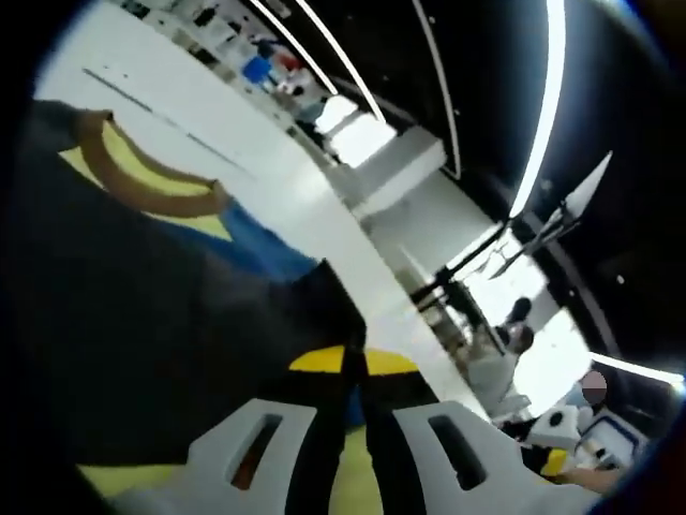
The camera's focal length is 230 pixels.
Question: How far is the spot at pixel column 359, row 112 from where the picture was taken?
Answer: 5.14 m

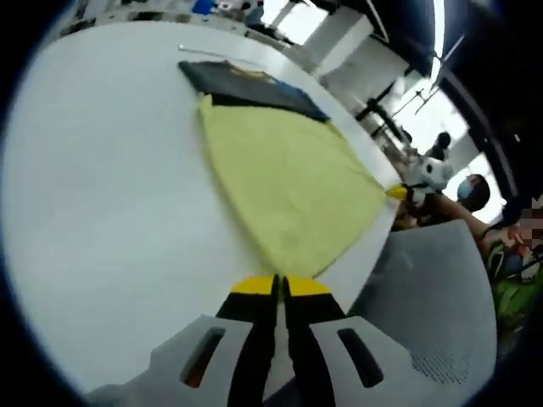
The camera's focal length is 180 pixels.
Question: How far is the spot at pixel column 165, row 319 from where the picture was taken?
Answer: 0.08 m

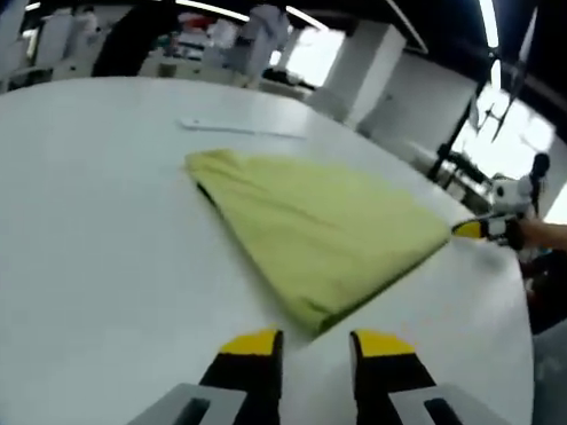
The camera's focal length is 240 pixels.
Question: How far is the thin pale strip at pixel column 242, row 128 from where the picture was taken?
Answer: 0.42 m

